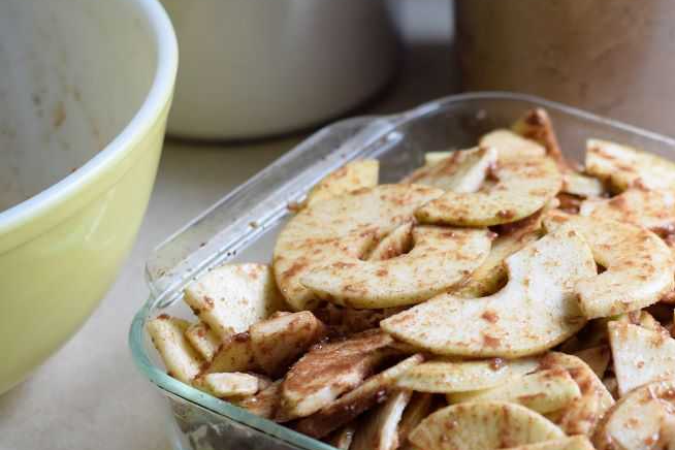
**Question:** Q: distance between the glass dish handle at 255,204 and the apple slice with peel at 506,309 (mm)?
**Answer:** 138 millimetres

